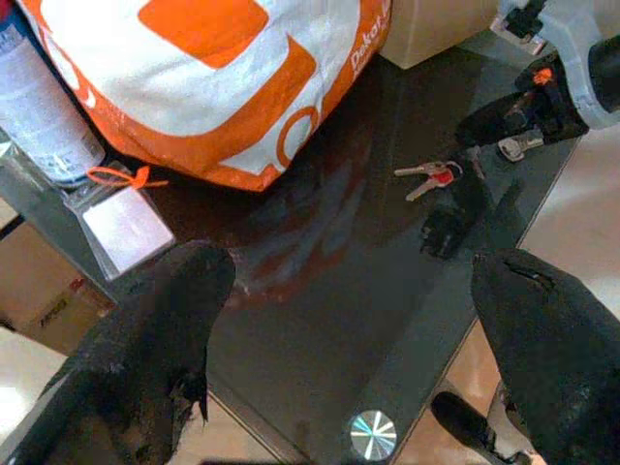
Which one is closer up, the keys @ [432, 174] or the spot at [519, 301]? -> The spot at [519, 301]
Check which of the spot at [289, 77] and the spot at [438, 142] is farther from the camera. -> The spot at [438, 142]
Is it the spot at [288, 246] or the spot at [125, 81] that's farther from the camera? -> The spot at [288, 246]
